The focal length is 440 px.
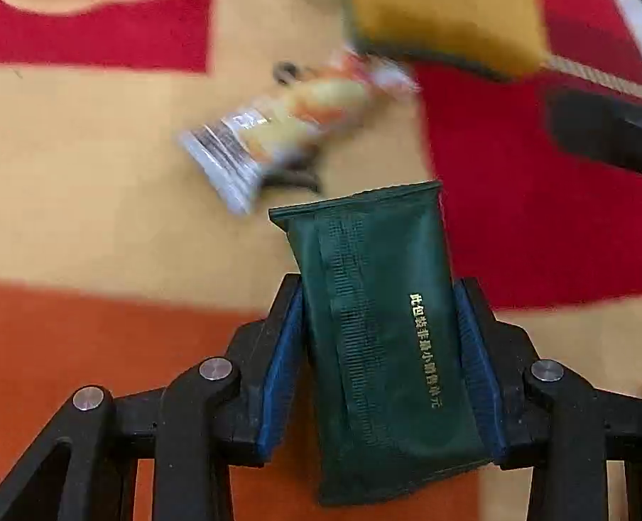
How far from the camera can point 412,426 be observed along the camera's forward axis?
0.109 metres

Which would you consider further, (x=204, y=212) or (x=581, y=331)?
(x=581, y=331)

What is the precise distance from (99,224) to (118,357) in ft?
0.135

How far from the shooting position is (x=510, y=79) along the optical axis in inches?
6.98

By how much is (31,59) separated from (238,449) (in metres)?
0.155

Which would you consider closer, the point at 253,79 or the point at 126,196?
the point at 126,196

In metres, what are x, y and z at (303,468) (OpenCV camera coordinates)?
(-0.007, 0.064, 0.124)

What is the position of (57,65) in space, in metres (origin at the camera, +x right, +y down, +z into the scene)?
(-0.103, -0.067, 0.132)

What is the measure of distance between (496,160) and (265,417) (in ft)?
0.470

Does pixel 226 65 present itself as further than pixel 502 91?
No

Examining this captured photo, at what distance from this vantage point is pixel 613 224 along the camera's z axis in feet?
0.598

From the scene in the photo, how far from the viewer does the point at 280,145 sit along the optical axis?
0.135m

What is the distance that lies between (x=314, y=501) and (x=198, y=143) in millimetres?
117

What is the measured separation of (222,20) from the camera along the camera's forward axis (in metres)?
0.153

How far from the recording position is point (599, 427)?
0.061 m

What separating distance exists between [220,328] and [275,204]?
0.145 feet

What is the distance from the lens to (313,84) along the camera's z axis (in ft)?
0.470

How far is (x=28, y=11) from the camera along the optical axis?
0.133m

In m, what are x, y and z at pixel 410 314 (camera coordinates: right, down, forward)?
(0.023, 0.015, 0.113)

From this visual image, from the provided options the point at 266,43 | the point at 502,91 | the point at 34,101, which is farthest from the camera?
the point at 502,91

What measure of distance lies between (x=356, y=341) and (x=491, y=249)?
76 mm

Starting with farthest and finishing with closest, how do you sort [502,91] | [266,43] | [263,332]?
1. [502,91]
2. [266,43]
3. [263,332]

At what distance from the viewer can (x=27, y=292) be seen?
115mm
